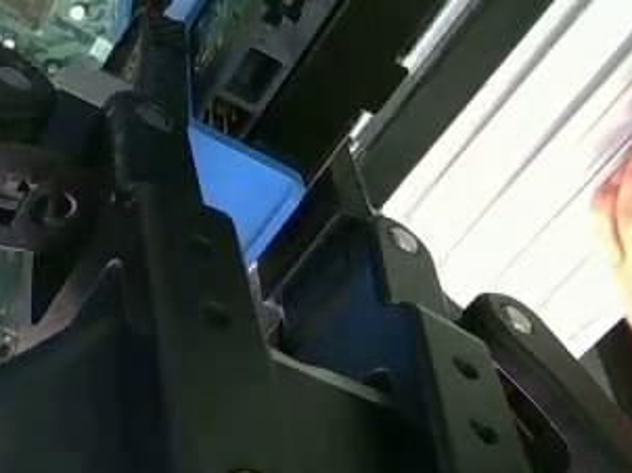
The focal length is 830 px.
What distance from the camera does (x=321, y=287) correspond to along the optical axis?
128 mm

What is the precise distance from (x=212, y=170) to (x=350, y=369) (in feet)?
0.112

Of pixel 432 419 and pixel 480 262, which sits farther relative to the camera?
pixel 480 262

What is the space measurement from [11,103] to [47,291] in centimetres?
2.5

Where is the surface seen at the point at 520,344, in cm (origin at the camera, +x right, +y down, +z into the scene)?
(2.7, 1.4, 11.9)

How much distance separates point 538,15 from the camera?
28.6cm

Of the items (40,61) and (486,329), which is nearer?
(486,329)

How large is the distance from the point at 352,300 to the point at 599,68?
1.401 ft

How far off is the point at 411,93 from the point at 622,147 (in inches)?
10.93

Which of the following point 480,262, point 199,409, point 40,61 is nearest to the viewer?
point 199,409

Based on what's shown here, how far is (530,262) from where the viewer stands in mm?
580

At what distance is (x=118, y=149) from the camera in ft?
0.343

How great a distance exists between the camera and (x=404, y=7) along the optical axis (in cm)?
12.2

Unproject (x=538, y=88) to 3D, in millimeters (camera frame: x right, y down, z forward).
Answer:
(128, -87, 505)

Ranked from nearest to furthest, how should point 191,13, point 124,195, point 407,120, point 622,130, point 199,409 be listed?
point 199,409
point 124,195
point 191,13
point 407,120
point 622,130

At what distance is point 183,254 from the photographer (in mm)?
86

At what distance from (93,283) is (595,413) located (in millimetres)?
64

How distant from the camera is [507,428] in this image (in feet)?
0.301

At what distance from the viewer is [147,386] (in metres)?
0.073

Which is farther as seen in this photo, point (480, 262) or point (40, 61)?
point (480, 262)

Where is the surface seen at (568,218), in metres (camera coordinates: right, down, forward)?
(0.158, -0.013, 0.562)

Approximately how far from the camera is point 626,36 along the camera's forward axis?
491 mm

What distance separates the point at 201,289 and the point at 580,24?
0.449 metres
